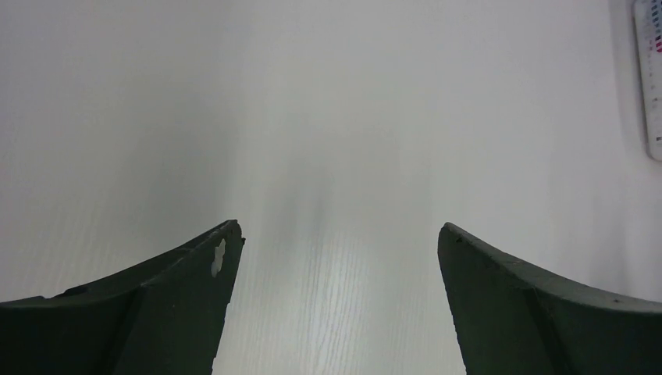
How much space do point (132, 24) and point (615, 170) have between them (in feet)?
2.052

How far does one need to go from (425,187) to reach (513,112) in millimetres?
174

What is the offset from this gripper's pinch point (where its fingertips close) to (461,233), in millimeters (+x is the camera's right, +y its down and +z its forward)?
(47, -2, -24)

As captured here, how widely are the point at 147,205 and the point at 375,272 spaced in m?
0.204

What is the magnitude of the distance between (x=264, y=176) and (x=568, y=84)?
17.89 inches

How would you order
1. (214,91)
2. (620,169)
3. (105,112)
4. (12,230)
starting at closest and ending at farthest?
(12,230) < (105,112) < (214,91) < (620,169)

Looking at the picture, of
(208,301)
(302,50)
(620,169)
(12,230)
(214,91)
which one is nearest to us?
(208,301)

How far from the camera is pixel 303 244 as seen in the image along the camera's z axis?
0.298 meters

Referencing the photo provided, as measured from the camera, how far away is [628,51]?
1.801 feet

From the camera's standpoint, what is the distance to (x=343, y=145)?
326 millimetres

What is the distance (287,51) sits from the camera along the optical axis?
317 mm

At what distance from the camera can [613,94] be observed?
514mm

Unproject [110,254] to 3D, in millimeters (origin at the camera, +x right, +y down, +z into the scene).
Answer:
(-164, 48, 242)

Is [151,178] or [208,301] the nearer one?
[208,301]

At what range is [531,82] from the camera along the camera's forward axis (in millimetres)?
444

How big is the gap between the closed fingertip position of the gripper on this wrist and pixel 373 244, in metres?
0.182

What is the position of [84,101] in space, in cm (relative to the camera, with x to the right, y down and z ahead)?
(-18.8, -6.4, 24.9)

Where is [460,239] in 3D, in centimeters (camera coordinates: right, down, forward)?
(4.5, 1.9, 12.1)

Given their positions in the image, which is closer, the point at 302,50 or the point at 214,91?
the point at 214,91

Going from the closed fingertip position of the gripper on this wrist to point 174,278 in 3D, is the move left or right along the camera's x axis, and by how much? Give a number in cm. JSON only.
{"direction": "left", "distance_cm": 4.4}

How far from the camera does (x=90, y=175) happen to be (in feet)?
0.803

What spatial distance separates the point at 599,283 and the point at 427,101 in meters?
0.340

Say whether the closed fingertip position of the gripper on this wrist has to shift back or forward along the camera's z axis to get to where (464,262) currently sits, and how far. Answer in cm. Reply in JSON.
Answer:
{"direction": "back", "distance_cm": 3.4}

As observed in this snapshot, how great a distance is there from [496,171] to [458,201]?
0.070 metres

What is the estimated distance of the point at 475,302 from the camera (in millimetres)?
107

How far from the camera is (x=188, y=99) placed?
0.278 meters

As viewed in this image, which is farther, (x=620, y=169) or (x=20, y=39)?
(x=620, y=169)
